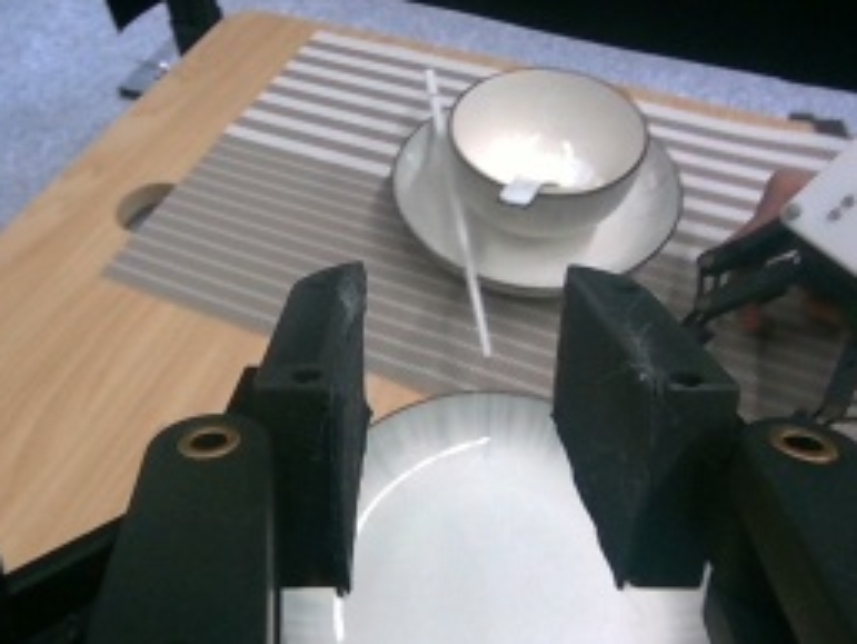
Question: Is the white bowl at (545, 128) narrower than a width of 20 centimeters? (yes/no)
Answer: Yes.

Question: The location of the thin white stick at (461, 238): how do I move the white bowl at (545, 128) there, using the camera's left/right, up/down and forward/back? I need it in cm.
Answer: 5.7 centimeters to the left, then 7.4 centimeters down, then 4.4 centimeters back.

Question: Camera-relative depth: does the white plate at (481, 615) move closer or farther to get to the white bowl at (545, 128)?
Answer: Farther.

